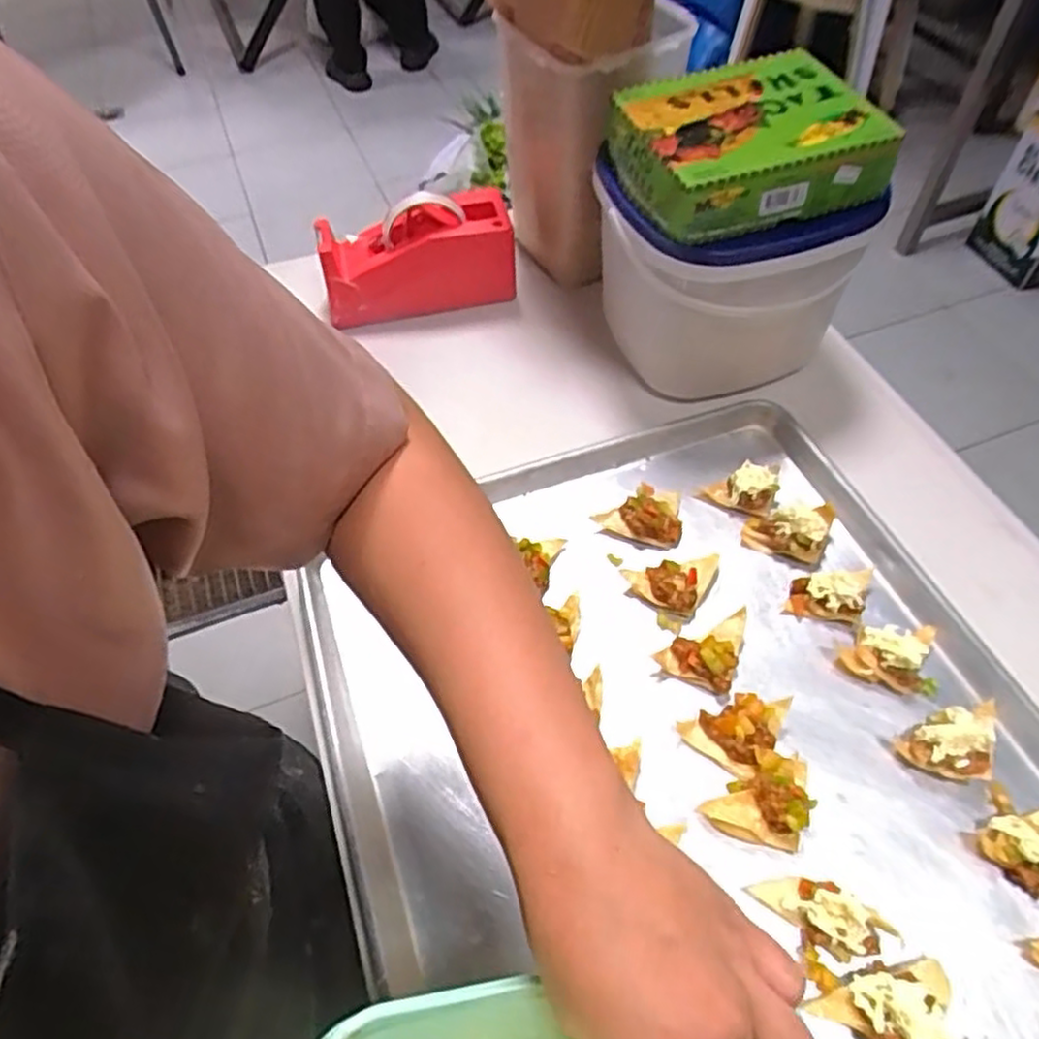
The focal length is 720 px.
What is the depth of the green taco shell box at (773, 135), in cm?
57.3
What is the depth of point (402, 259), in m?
0.73
